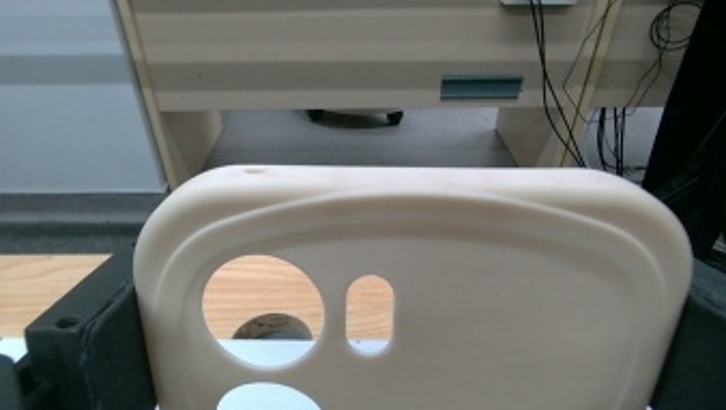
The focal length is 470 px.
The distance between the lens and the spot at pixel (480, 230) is 0.07 metres.
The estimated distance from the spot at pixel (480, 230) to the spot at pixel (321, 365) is 0.03 metres.
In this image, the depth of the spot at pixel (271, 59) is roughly 1.22 metres.
